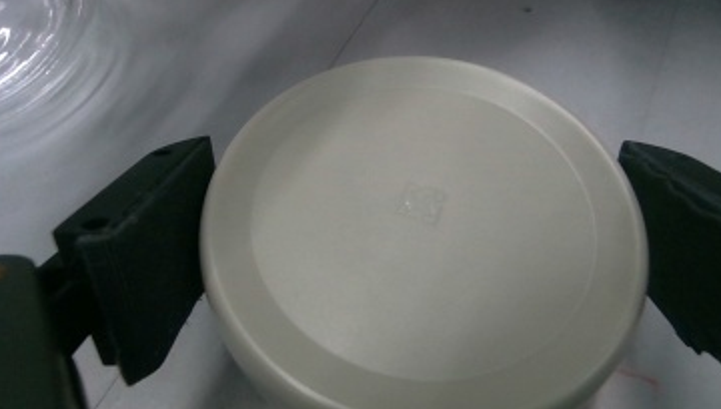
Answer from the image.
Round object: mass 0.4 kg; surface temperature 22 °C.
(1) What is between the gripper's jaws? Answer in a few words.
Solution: A round, pale lid-like object
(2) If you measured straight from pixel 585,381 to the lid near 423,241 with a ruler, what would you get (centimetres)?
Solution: They're about 3.2 centimetres apart.
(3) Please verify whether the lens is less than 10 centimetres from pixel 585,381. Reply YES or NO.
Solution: YES
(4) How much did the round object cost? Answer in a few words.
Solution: Can't tell from the photo
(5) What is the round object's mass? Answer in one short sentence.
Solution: The round object's mass is 0.4 kg.
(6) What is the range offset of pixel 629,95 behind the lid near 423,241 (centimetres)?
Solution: Pixel 629,95 sits 4.8 centimetres further back.
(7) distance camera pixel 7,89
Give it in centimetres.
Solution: It's 13.5 centimetres away.
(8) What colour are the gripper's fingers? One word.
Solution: Black
